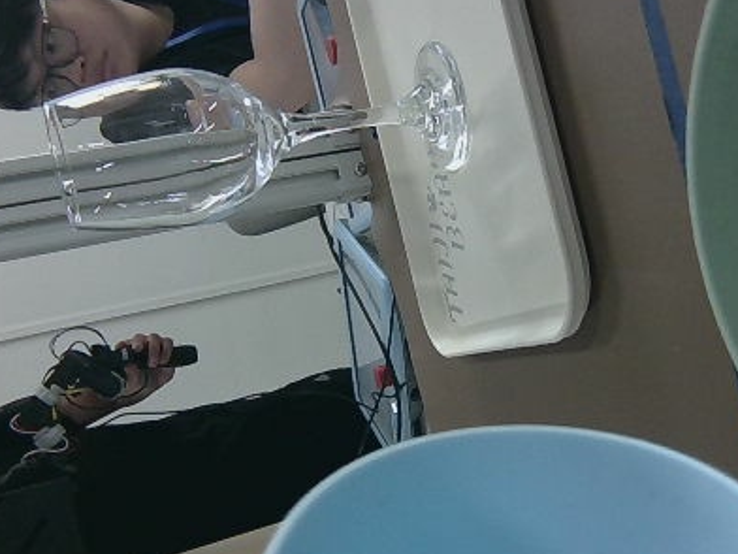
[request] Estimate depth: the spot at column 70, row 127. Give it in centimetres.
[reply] 41.6 centimetres.
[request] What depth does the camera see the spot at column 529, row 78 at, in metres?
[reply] 0.353 metres.
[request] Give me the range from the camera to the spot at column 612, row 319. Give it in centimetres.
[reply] 34.6 centimetres.
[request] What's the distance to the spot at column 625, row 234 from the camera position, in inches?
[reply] 12.7 inches.
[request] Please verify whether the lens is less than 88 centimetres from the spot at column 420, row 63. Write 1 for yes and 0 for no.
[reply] 1
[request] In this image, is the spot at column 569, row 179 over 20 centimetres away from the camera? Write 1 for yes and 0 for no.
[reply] 1
